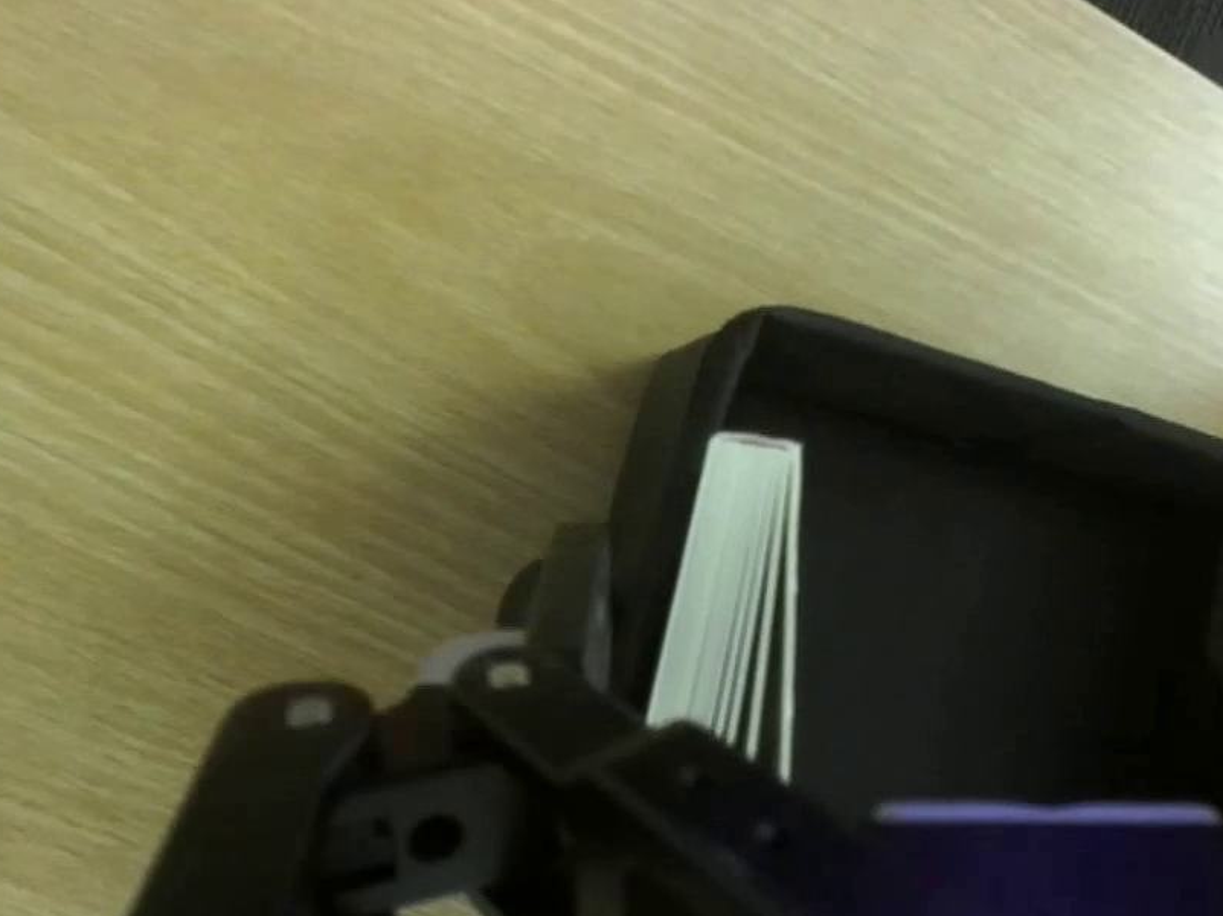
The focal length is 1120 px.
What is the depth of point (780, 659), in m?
0.166
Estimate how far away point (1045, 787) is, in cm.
28.1
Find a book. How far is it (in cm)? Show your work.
Position in the image: (735, 569)
Edges: (670, 601), (798, 607)
Apparent span = √((798 − 670)² + (607 − 601)²) = 128 px
Actual span ≈ 1.9 cm
Depth = focal length × actual span ÷ apparent span = 1120 × 1.9 ÷ 128 = 16.6 cm
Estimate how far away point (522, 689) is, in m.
0.113
